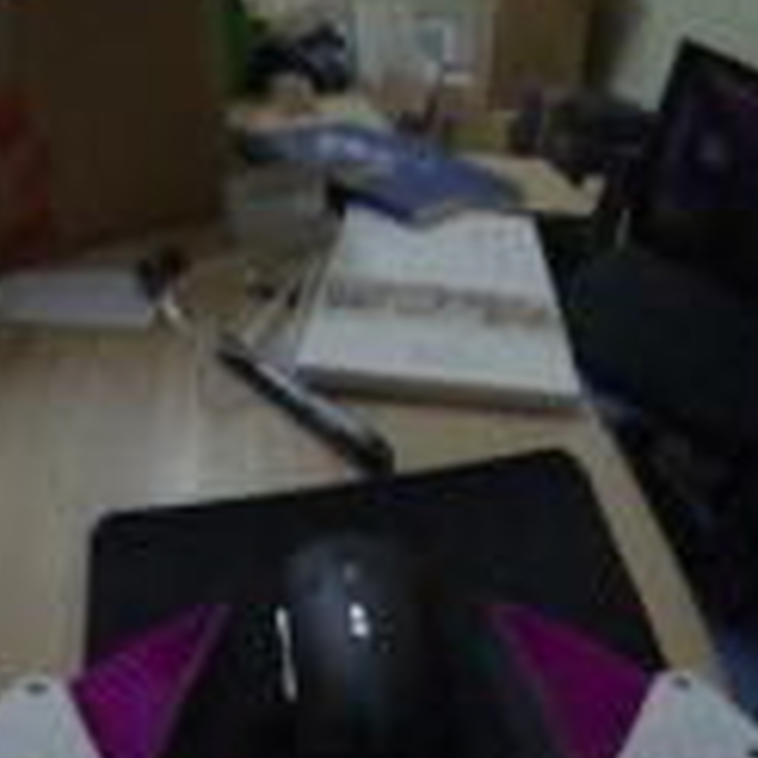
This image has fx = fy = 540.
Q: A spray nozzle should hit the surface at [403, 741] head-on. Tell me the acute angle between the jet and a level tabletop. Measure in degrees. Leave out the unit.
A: 65
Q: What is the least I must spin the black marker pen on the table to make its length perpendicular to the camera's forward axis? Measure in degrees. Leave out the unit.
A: 42
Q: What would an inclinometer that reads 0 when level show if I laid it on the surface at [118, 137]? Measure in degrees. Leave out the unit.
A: 89
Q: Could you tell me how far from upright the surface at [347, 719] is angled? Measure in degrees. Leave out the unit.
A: 67
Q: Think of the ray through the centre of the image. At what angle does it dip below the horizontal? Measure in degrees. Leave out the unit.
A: 42
